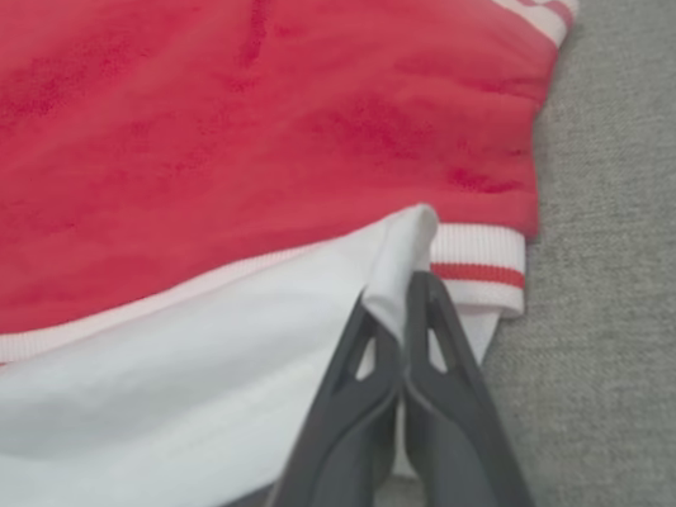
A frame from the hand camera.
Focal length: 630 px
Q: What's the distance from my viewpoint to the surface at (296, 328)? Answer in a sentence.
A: The surface at (296, 328) appears at a camera distance of 4.3 inches.
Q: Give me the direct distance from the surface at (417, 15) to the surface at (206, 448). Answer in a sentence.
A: Measured point to point, the surface at (417, 15) and the surface at (206, 448) are 4.6 inches apart.
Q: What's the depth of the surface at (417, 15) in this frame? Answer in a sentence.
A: Relative to the camera, the surface at (417, 15) sits at a depth of 6.4 inches.
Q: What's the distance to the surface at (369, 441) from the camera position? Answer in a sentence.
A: The z-distance from the camera to the surface at (369, 441) is 2.9 inches.
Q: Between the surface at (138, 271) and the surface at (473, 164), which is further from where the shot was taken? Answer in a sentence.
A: Comparing the surface at (138, 271) and the surface at (473, 164), the more distant object is the surface at (138, 271).
